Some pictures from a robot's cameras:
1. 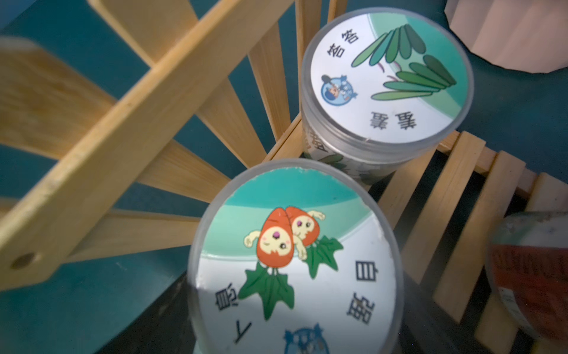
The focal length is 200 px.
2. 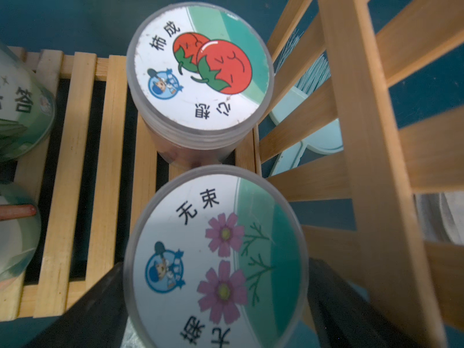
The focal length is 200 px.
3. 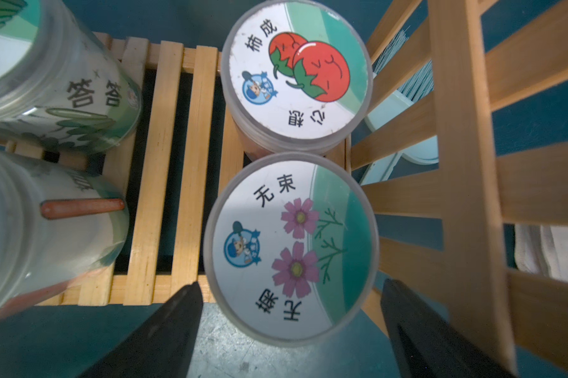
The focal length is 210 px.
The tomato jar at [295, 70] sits 10.7 cm from the gripper's fingertips.
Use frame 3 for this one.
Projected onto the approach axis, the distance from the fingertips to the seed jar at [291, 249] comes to 1.0 cm.
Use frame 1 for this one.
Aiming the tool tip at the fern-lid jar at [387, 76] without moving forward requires 4.9 cm right and 8.1 cm up.
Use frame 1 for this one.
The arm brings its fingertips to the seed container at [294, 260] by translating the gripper 0.4 cm right, 2.4 cm up and 1.0 cm back.
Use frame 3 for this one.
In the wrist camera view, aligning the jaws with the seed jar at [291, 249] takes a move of 0.0 cm right and 1.7 cm up.
